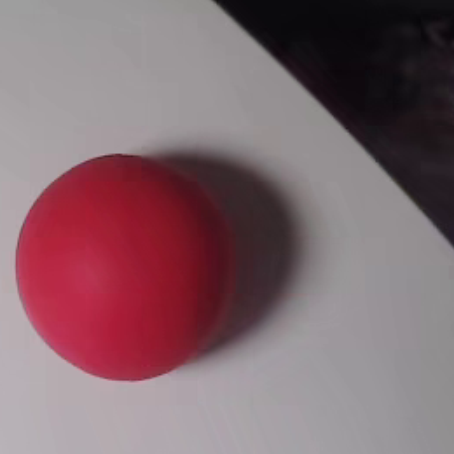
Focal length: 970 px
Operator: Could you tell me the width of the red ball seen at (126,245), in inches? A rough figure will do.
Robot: 2 in
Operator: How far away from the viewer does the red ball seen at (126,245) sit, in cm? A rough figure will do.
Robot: 23 cm
